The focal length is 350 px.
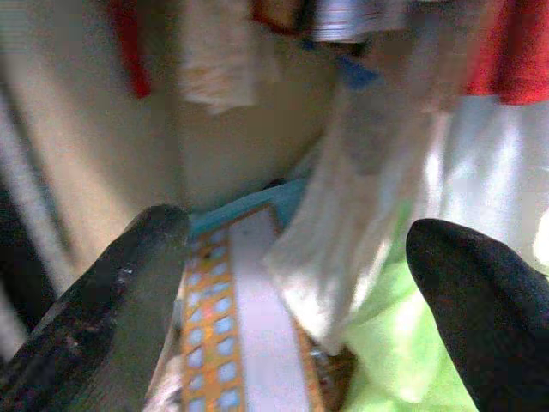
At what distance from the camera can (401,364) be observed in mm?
379

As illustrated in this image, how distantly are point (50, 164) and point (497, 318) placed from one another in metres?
0.354

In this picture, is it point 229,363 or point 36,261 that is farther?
point 229,363

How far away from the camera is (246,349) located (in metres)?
0.551

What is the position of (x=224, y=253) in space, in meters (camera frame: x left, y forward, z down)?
(0.107, 0.709, 0.093)

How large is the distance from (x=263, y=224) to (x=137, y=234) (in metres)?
0.644

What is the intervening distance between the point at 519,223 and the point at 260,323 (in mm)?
384

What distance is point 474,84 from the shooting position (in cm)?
21.7

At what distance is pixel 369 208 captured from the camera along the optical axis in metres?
0.429

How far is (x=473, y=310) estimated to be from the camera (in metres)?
0.073

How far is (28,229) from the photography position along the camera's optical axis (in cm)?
23.9

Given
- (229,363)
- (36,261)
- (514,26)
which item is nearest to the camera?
(514,26)

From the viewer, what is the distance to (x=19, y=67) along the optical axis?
0.898 ft

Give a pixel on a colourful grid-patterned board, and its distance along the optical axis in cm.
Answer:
(231, 342), 56.9 cm

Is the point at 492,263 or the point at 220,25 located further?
the point at 220,25

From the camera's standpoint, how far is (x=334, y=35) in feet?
0.671

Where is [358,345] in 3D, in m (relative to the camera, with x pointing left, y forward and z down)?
(-0.093, 0.416, 0.161)
